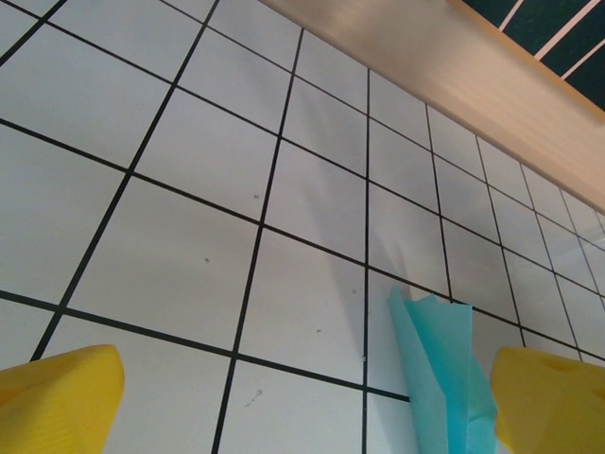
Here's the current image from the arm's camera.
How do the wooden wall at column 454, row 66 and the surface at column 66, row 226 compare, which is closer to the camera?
The surface at column 66, row 226, by the look of it.
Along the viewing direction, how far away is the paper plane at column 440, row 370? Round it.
27 cm from the camera.
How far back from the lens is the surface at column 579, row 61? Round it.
I'd say 50 cm.
